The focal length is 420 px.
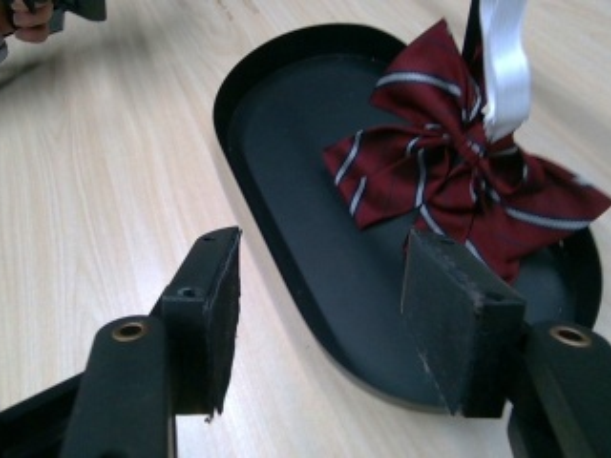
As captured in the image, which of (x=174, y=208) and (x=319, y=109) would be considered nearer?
(x=174, y=208)

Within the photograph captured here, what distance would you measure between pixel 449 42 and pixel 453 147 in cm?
5.4

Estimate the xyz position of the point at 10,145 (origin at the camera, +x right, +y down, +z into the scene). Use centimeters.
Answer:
(-27.5, -7.8, 36.9)

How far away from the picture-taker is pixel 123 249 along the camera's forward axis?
0.290m

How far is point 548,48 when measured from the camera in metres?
0.324

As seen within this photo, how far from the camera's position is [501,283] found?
0.251 ft

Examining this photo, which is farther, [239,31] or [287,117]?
[239,31]

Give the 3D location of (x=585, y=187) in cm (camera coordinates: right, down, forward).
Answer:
(13.4, -2.0, 20.7)

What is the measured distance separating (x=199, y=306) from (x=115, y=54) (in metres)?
0.434

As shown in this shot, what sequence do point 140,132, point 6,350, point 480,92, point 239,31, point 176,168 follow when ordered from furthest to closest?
point 239,31 > point 140,132 > point 176,168 > point 6,350 > point 480,92

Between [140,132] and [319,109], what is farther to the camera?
[140,132]

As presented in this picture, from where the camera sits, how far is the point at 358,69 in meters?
0.340

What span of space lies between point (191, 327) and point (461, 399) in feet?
0.165

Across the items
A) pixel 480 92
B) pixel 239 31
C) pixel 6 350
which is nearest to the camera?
pixel 480 92

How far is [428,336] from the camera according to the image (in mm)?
90

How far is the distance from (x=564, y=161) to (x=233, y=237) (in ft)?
0.839

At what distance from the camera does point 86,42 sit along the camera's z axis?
0.435 m

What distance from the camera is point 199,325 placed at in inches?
2.76

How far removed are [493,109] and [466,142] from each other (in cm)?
8.5

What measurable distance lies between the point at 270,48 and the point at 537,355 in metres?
0.323

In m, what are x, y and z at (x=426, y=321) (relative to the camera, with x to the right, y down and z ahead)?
(0.026, 0.020, 0.092)

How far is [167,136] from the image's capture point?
0.341 m

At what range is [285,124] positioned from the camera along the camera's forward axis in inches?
12.72
